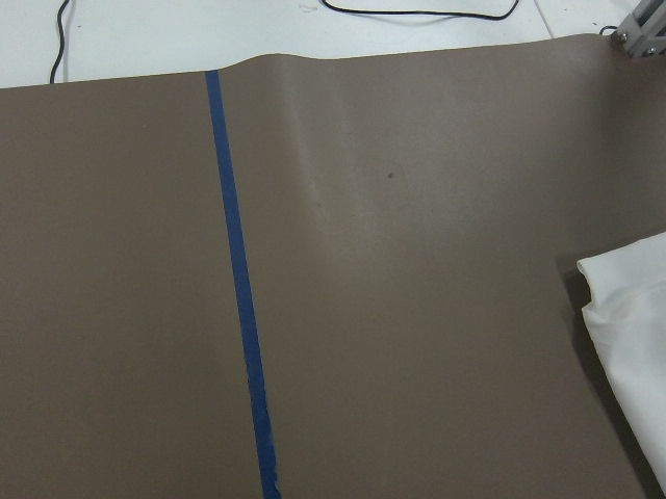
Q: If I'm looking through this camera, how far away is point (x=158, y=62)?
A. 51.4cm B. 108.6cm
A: A.
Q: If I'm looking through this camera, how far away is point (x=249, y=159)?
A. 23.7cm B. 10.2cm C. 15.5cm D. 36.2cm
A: D.
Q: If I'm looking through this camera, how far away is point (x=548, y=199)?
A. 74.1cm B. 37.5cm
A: B.
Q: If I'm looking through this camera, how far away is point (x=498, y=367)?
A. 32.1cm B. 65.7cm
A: A.
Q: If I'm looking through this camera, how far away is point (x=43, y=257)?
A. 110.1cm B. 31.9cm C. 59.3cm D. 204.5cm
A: B.
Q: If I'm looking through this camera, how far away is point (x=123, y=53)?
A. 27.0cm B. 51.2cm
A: B.
